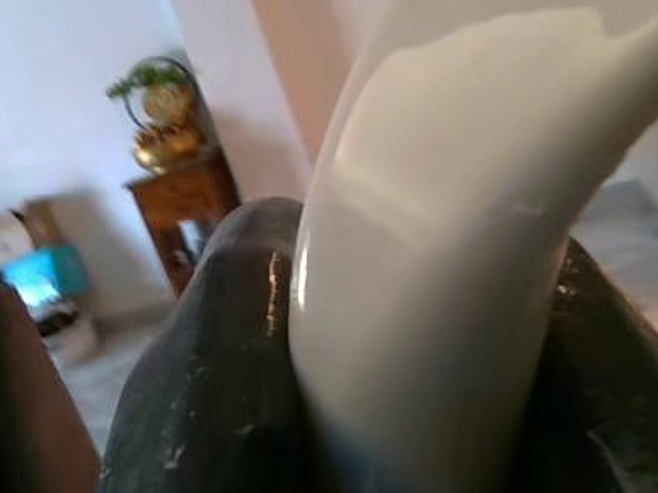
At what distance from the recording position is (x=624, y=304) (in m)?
0.068

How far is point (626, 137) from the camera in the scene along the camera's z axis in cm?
6.7

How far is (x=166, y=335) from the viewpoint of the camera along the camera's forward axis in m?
0.064

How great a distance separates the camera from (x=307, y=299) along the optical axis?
2.36 inches

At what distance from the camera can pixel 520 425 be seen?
6.2cm

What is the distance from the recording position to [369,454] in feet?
0.198
